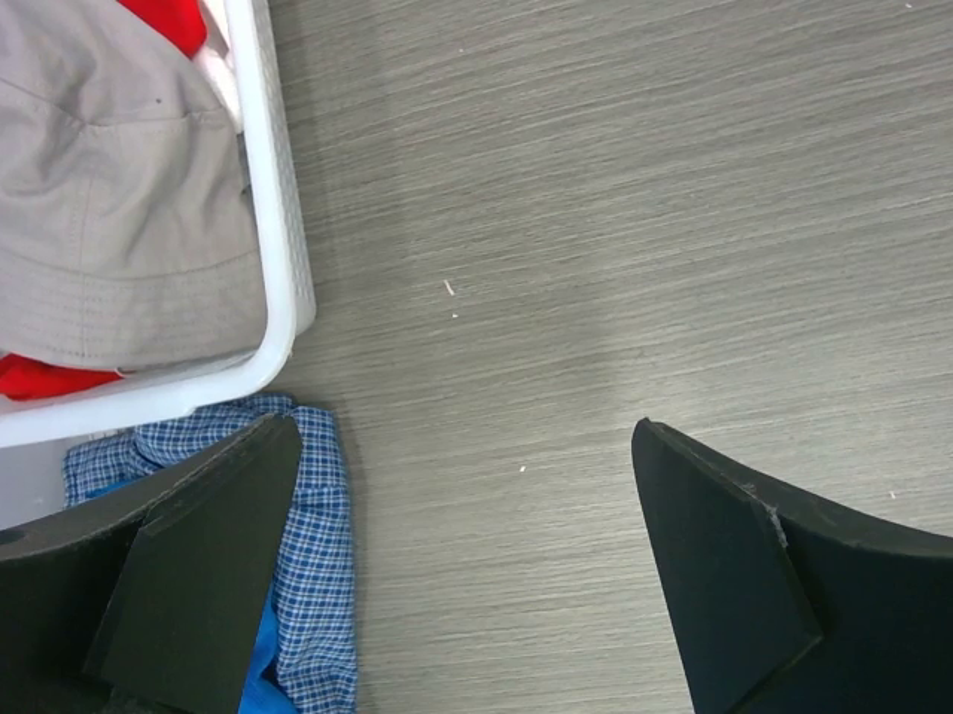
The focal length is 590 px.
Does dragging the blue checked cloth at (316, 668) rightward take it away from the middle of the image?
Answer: no
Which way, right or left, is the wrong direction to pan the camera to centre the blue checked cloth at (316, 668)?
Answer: right
